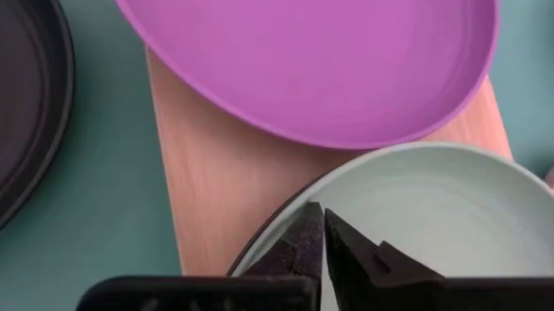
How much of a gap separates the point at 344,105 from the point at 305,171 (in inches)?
1.44

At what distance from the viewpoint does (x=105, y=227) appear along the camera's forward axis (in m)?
0.149

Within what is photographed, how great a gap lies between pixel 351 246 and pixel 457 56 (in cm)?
13.4

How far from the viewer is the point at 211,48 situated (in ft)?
0.434

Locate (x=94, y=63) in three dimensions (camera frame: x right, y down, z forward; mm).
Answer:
(-95, -48, 163)

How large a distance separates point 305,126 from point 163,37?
65mm

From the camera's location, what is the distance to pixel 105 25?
16.9cm

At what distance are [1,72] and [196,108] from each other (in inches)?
3.87

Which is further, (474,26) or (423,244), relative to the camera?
(474,26)

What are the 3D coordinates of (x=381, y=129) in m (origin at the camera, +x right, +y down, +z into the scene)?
(0.047, -0.012, 0.135)

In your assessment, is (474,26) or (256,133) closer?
(256,133)

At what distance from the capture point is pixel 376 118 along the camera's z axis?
0.463 feet

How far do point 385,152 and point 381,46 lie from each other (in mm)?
70

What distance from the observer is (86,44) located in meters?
0.164

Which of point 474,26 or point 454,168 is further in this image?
point 474,26

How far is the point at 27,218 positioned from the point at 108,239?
0.035 metres

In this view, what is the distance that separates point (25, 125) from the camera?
0.145 meters

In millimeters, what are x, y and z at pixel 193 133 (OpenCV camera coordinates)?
(-35, -9, 130)

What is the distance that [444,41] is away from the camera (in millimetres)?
159

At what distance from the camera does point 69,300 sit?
0.140 meters

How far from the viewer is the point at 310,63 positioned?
146 millimetres
